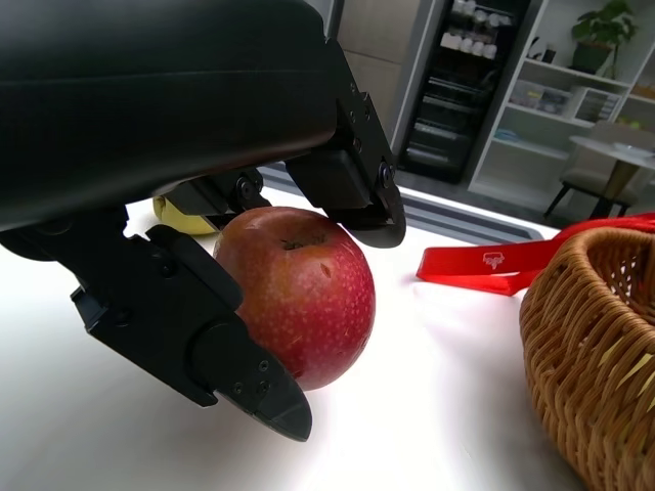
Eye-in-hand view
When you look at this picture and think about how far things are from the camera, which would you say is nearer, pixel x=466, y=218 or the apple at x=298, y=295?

The apple at x=298, y=295

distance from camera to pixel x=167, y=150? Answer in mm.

65 millimetres

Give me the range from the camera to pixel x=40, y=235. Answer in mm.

70 millimetres

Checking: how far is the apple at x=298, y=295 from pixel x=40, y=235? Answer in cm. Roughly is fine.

7 centimetres

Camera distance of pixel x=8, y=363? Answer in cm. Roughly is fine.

18 centimetres

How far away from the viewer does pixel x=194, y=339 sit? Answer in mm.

92 millimetres

